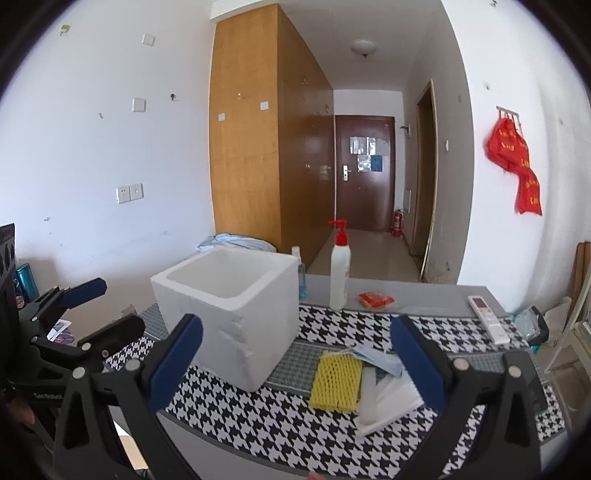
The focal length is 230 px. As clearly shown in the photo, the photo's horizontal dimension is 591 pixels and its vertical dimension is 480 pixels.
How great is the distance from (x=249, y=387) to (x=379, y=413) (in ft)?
0.613

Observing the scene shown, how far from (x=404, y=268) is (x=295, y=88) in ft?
7.131

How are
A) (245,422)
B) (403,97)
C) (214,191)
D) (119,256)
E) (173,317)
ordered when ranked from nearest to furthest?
(245,422)
(173,317)
(119,256)
(214,191)
(403,97)

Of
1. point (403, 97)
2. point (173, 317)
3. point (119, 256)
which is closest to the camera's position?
point (173, 317)

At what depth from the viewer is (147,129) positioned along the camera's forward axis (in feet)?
3.227

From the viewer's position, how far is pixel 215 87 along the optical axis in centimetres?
135.4

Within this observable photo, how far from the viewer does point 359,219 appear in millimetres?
3844

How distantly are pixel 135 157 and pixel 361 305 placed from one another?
1.323 meters

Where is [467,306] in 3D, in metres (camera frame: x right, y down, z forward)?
(0.440, 0.141, 0.445)

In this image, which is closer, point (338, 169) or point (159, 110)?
point (159, 110)

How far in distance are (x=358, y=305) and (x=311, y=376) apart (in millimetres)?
232

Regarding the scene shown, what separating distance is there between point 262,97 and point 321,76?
1.716 metres

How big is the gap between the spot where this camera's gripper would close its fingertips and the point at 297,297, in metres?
0.267

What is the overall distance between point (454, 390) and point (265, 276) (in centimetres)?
27.4

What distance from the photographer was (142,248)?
1.110m

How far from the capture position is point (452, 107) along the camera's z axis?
43.73 inches

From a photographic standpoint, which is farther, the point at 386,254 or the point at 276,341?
the point at 386,254

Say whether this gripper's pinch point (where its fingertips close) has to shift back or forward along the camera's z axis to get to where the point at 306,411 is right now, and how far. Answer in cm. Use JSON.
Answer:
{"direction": "forward", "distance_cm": 12.9}

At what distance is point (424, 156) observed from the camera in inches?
87.92

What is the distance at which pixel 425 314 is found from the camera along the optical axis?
0.446 m

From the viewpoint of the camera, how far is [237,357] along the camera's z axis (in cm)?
25.9

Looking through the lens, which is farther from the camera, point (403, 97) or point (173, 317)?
point (403, 97)

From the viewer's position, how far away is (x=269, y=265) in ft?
1.274

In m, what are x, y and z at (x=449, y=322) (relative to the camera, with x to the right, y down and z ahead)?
(0.344, 0.160, 0.404)

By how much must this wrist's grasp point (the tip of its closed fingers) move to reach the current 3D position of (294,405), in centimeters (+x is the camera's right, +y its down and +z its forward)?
(-0.3, 18.3, 13.8)

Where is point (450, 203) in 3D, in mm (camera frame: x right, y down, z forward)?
(1179, -366, 1406)

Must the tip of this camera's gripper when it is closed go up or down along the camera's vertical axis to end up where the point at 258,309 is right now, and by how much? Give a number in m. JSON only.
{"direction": "down", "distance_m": 0.035}
